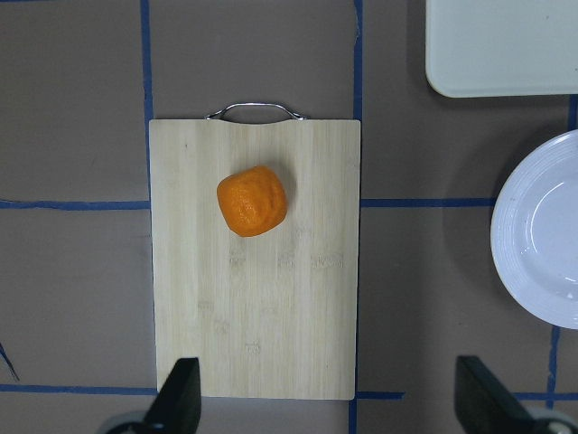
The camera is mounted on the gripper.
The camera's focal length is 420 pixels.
Q1. Am I to the right of the metal handle at (218, 115), meaning I should slide left?
A1. Yes

Q2. how much to nudge the hand left or right for the round plate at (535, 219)
Measure in cm.
A2. right: 25.9

Q3. The gripper needs to line up with the orange; what side-to-side move does that take? Measure in cm.
A3. left: 5.3

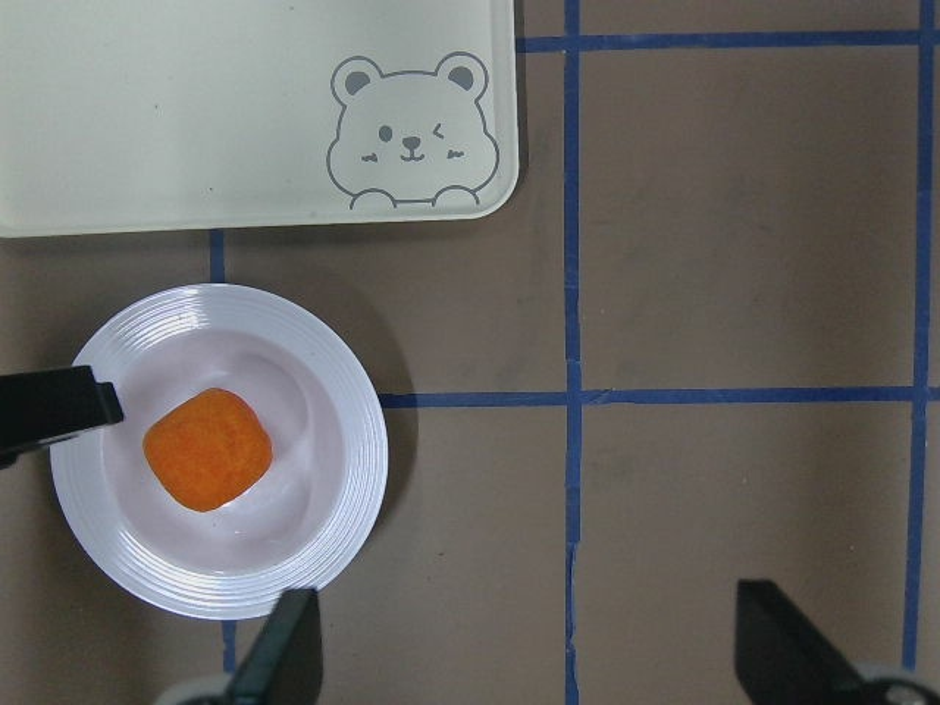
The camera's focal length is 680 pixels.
Q4. Am I to the right of the tray at (171, 113), meaning I should slide left?
A4. Yes

Q5. how much to nudge the hand left or right for the round plate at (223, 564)
Measure in cm.
A5. left: 18.4

